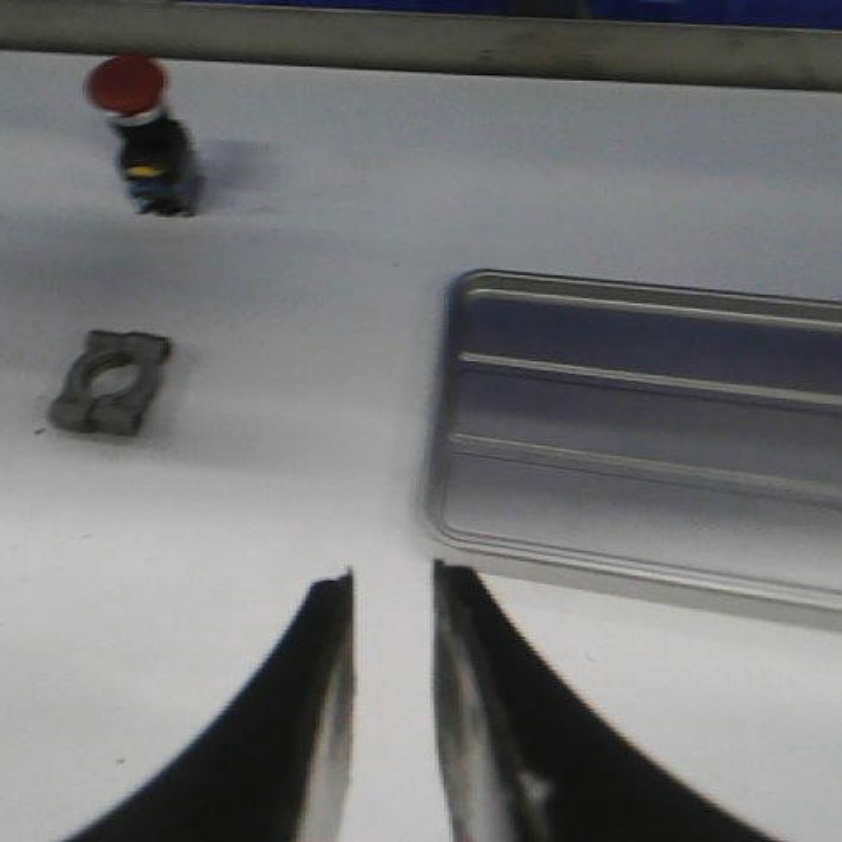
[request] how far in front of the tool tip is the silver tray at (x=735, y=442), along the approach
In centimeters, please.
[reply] 24.5 cm
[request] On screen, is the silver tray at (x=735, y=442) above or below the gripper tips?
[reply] above
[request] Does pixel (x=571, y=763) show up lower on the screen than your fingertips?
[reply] yes
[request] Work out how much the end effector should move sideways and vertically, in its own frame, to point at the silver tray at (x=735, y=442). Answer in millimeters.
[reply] 149 mm to the right; 76 mm down
